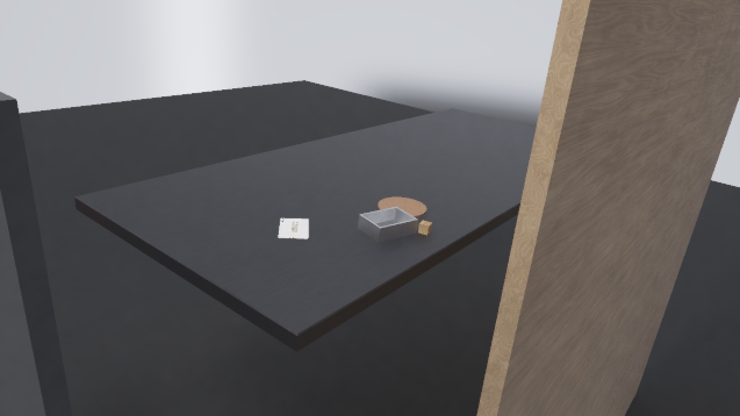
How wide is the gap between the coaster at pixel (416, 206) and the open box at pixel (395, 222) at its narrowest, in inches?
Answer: Approximately 0.6 inches
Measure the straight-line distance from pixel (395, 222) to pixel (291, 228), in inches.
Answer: Approximately 8.1 inches
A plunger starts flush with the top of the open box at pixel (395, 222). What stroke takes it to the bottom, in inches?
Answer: Approximately 1.0 inches
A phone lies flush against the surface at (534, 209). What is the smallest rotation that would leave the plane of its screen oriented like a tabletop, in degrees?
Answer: Approximately 90°
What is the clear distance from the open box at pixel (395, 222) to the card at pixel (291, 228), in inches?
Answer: Approximately 3.7 inches
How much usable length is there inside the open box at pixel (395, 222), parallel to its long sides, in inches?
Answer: Approximately 3.2 inches
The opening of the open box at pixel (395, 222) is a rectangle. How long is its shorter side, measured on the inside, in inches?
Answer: Approximately 2.3 inches
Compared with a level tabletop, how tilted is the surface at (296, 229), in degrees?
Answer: Approximately 0°
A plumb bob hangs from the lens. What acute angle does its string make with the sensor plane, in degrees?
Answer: Approximately 23°
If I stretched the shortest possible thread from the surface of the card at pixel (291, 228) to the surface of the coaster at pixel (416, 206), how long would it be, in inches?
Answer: Approximately 6.3 inches
